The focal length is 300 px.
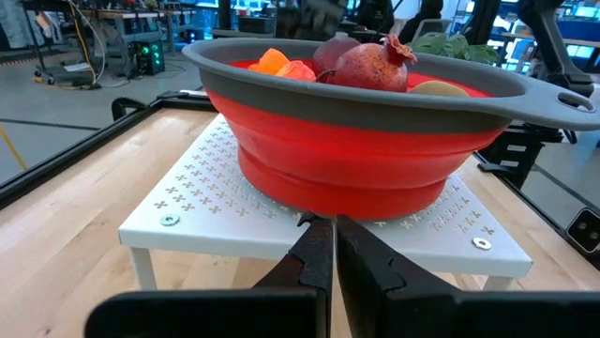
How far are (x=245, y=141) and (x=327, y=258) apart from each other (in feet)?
0.32

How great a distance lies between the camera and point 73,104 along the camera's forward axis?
3346 millimetres

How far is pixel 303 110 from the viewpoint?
0.12 metres

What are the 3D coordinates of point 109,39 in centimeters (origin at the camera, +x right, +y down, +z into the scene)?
(-289.2, -197.5, 449.5)

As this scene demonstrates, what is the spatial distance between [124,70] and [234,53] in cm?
526.7

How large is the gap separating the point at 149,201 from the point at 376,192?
0.13 metres

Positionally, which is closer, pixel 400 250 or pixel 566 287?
pixel 400 250

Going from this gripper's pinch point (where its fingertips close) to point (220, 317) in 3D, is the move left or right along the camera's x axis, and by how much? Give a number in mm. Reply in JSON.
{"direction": "left", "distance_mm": 20}

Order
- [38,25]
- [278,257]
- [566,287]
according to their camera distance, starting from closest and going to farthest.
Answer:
[278,257] → [566,287] → [38,25]

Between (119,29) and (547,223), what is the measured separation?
5.49 m

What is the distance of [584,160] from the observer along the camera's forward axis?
10.416ft

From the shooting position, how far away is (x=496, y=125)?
4.97 inches

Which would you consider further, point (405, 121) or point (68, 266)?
point (68, 266)

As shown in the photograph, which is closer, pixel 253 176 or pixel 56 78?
pixel 253 176

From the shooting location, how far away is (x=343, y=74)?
16.7 centimetres

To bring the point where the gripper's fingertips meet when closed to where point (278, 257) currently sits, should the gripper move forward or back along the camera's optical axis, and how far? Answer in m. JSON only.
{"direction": "forward", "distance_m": 0.052}

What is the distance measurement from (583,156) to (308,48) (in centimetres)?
426.0

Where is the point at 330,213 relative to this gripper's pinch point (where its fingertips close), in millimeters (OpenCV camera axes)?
(5, 4, 57)

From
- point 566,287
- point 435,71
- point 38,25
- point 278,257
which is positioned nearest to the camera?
point 278,257

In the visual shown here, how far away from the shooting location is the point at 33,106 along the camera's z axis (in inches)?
125.11

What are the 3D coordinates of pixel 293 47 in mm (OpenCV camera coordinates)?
(-7, -111, 270)

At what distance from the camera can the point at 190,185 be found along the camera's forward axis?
7.76 inches

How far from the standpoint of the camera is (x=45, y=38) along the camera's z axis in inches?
162.91

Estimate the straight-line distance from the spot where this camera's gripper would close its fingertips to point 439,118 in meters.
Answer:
0.06

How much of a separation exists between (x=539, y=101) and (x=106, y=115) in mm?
3720

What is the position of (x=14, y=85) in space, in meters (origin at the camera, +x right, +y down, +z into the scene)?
(-3.568, -1.066, 3.726)

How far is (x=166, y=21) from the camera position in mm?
5411
